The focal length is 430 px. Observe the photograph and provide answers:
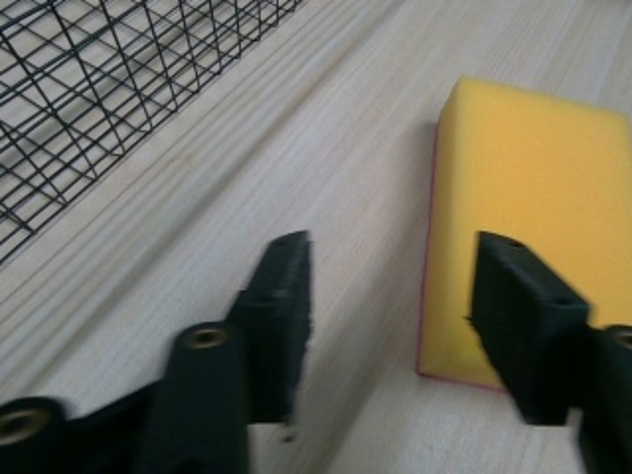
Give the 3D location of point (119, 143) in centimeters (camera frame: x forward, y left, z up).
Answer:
(15.3, 6.7, 3.2)

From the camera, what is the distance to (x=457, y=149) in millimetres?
146

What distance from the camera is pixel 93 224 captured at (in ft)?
0.500

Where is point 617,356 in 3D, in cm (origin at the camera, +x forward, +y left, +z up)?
(5.8, -4.4, -1.7)

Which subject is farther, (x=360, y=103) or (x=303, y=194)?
(x=360, y=103)

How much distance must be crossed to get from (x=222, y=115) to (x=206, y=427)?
14.6cm

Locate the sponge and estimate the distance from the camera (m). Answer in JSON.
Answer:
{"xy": [540, 208], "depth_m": 0.135}

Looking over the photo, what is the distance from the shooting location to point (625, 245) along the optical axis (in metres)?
0.131

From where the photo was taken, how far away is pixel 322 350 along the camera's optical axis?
0.140m

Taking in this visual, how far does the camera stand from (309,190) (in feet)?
0.540

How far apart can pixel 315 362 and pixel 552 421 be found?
0.079m

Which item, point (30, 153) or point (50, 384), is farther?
point (30, 153)

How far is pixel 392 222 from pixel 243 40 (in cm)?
10.9

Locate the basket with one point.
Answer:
(66, 109)

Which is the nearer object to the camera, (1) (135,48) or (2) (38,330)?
(2) (38,330)

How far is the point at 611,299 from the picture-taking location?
0.119 metres

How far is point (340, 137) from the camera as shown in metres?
0.177

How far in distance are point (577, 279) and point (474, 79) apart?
0.273ft

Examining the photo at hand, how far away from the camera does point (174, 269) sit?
14.8cm
